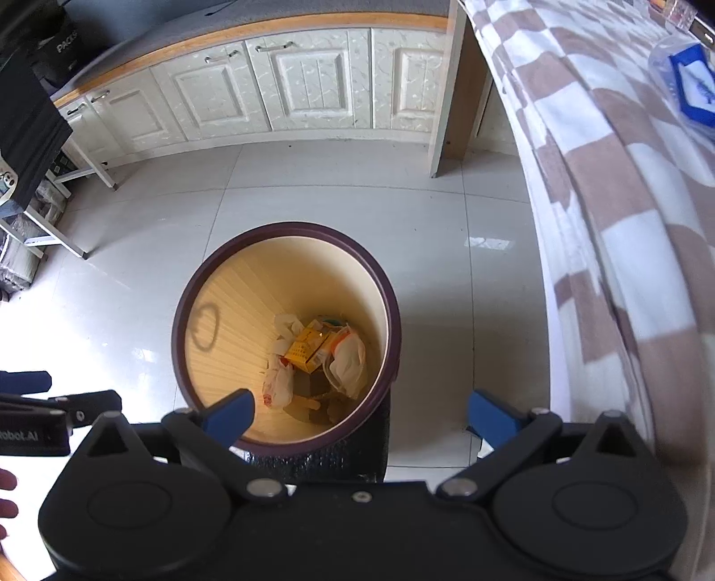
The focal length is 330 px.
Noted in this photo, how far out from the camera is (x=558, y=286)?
127mm

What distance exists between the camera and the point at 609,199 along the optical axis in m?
0.09

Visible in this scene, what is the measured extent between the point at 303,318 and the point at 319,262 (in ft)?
0.60

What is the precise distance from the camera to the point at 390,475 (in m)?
0.72

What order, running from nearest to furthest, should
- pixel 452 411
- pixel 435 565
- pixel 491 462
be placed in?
pixel 435 565
pixel 491 462
pixel 452 411

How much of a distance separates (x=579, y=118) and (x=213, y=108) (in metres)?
1.14

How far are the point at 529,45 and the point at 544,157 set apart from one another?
0.09m

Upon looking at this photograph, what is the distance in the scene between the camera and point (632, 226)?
0.08 m

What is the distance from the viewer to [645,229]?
7.8 cm

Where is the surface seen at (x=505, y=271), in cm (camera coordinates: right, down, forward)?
(39.3, -11.0, 87.1)

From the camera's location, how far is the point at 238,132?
99.7 centimetres

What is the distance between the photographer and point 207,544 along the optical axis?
0.04 m

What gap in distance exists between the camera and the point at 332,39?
2.127 ft

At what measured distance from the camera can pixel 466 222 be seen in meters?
0.92

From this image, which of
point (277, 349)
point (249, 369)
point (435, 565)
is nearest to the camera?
point (435, 565)

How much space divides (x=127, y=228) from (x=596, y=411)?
1348 mm

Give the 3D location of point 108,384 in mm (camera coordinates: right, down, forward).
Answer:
(-805, 233, 801)

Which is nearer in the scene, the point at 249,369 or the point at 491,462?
the point at 491,462

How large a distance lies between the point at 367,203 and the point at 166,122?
2.654ft

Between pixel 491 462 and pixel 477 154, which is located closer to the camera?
pixel 491 462

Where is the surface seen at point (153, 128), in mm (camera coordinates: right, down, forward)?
(-790, -677, 920)

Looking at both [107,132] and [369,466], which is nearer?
[369,466]

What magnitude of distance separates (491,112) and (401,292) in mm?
630
